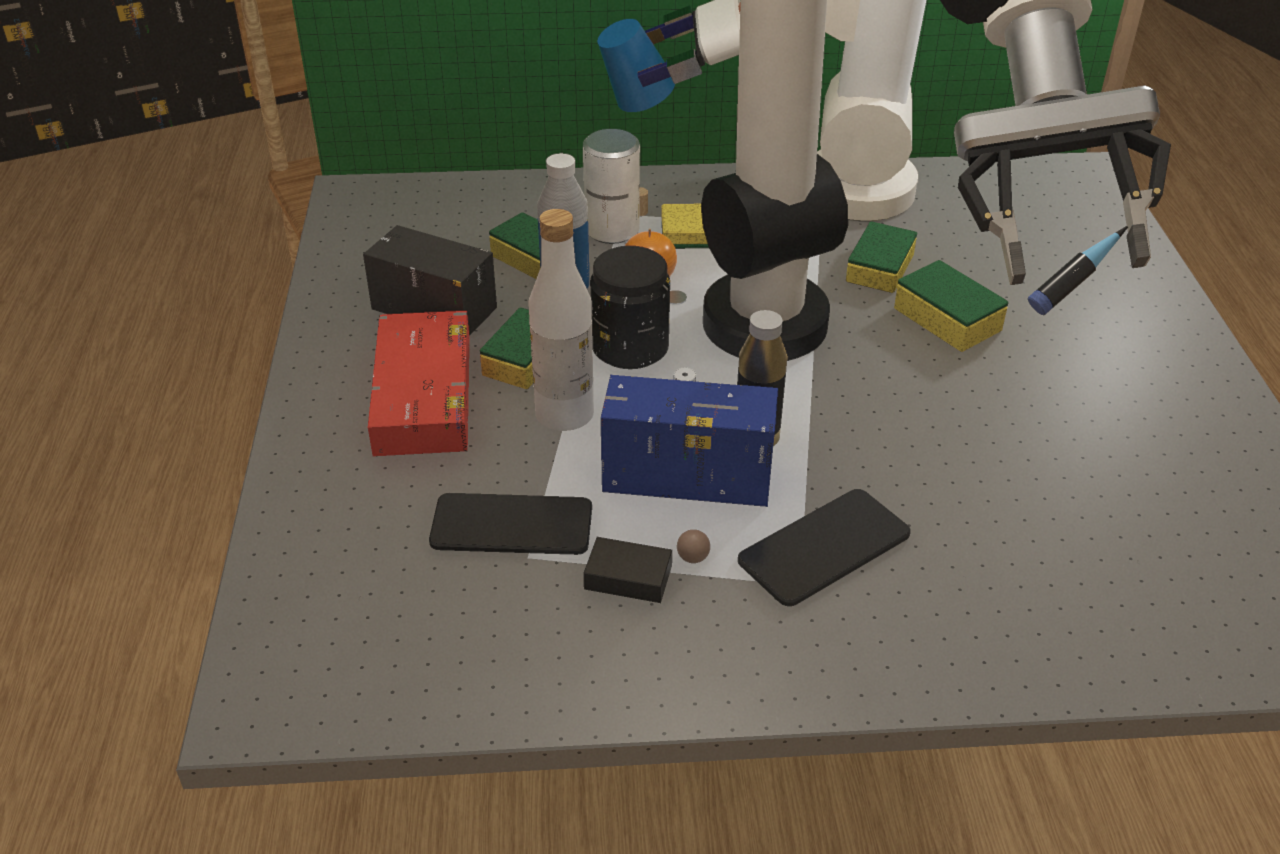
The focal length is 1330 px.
From the camera, how far is the phone near (823, 547)?
a) 8.2ft
b) 5.7ft
c) 3.9ft
c
how far away is the can near (612, 184) from the camera in this shot
a) 5.0ft
b) 3.2ft
a
So how far is the can near (612, 184) from the spot at (855, 157)?
a) 0.2ft
b) 0.1ft
c) 1.0ft
d) 0.5ft
c
Order the jar near (630, 307) and the box near (628, 569) by distance to the camera: which is closest?
a) the box
b) the jar
a
Not the pixel distance, the real one: how far is the box near (628, 569) from the spot at (525, 532)?
a) 0.8ft
b) 0.4ft
b
Who's farther from the camera here, the spot at (254, 375) or the spot at (956, 202)?
a) the spot at (956, 202)
b) the spot at (254, 375)
b
Can you tell how far the spot at (525, 532) is from the camera?
a) 2.5ft
b) 1.6ft
c) 4.0ft
c
